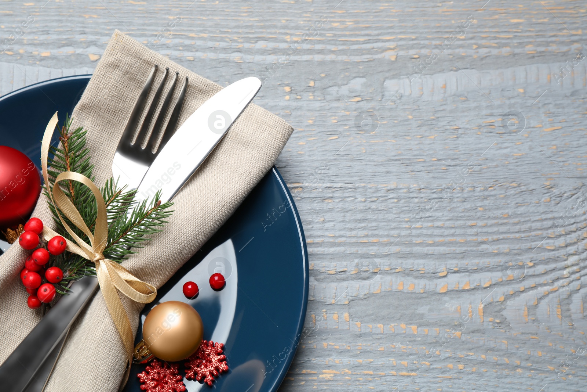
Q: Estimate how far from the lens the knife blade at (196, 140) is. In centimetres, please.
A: 31.9
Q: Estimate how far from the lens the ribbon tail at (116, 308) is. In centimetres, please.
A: 29.3
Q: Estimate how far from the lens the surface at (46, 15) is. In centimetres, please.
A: 38.8
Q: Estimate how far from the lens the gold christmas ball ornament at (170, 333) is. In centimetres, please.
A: 29.0
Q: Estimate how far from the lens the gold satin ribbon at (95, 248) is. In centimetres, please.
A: 28.7
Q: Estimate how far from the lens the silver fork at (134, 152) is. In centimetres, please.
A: 31.7
